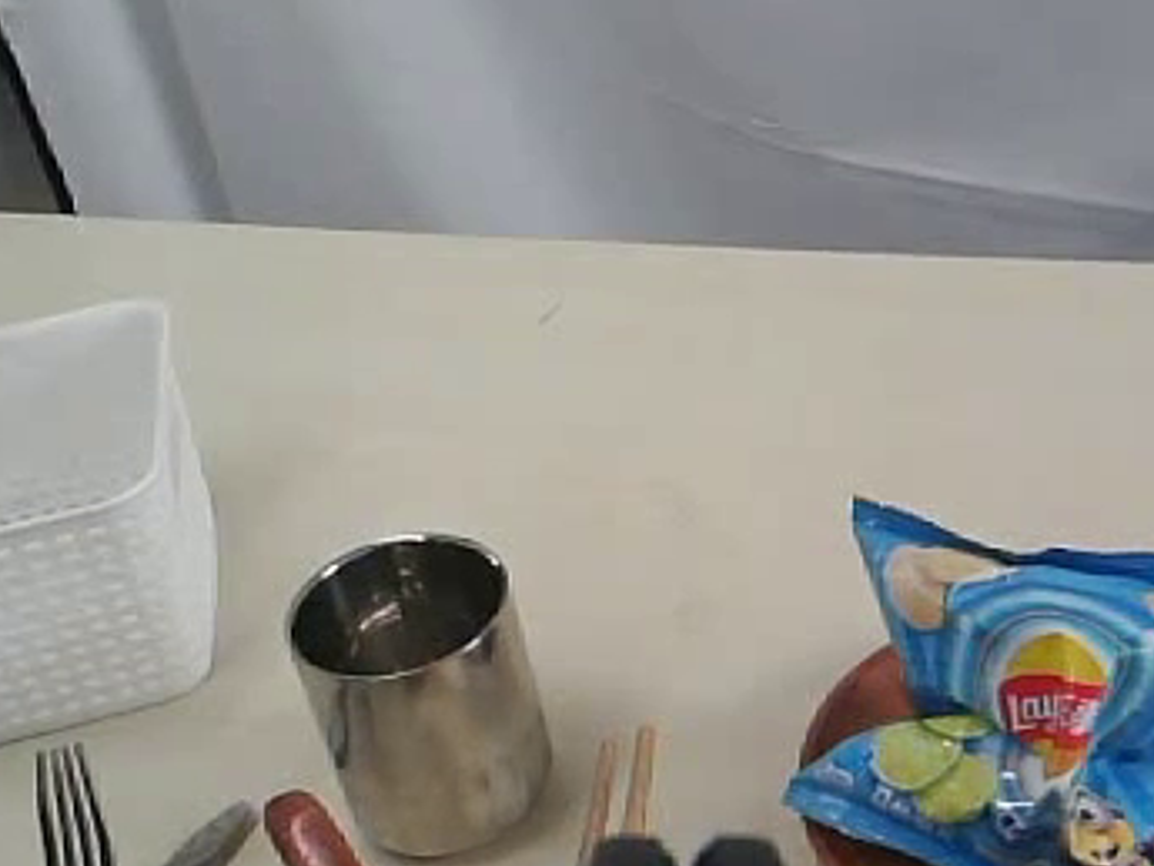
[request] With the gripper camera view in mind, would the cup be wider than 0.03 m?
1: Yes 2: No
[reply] 1
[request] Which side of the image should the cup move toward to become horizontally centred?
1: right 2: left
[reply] 1
